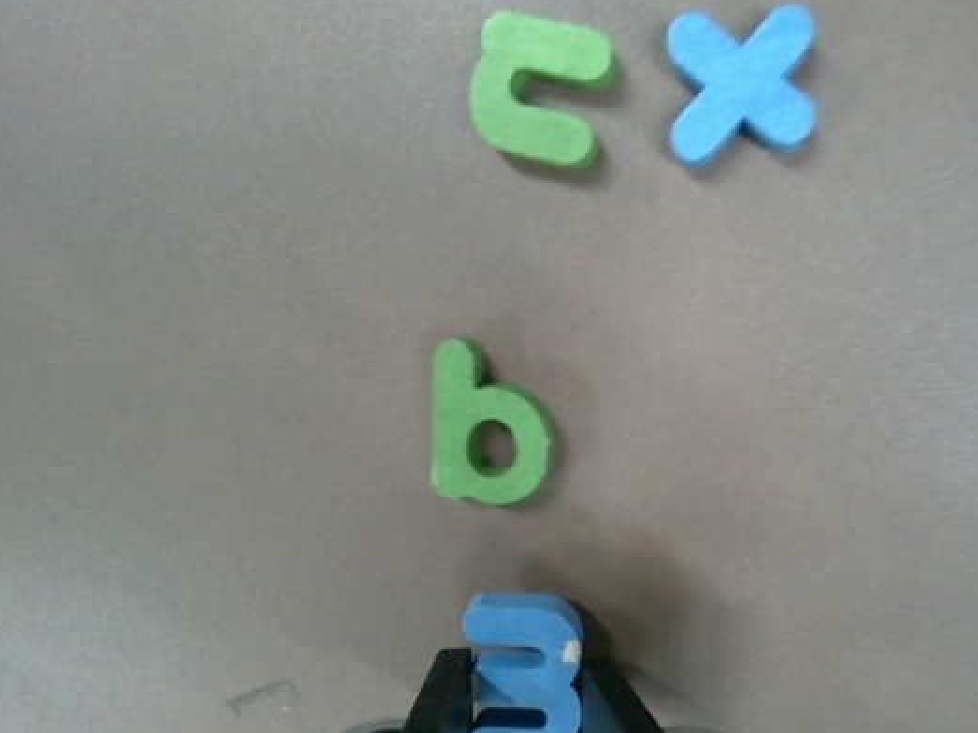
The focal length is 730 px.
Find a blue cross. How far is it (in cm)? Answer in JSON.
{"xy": [739, 77], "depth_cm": 12.4}
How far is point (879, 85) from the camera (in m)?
0.127
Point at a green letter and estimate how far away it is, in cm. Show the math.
Location: (464, 401)
Edges: (435, 421), (551, 423)
Size in pixels = sqrt((551 - 435)^2 + (423 - 421)^2) = 116 px
True size ≈ 2.3 cm
Distance = focal length * true size / size in pixels = 730 * 2.3 / 116 = 14.5 cm
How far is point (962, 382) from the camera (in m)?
0.135
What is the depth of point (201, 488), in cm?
16.7
